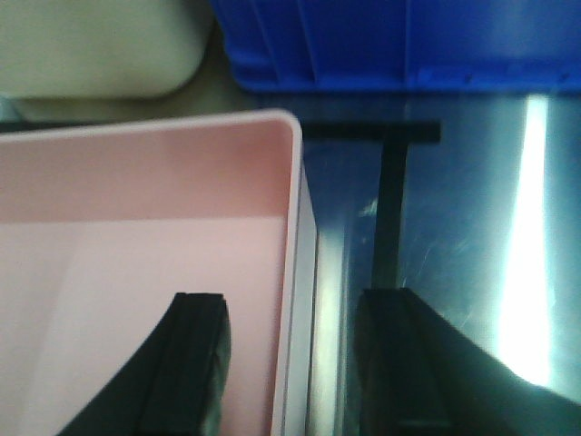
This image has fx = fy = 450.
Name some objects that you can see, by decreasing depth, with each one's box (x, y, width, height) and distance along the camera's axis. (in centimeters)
- beige plastic container: [0, 111, 316, 325], 33.9 cm
- beige plastic container: [0, 0, 213, 98], 33.8 cm
- blue plastic crate: [211, 0, 370, 92], 32.7 cm

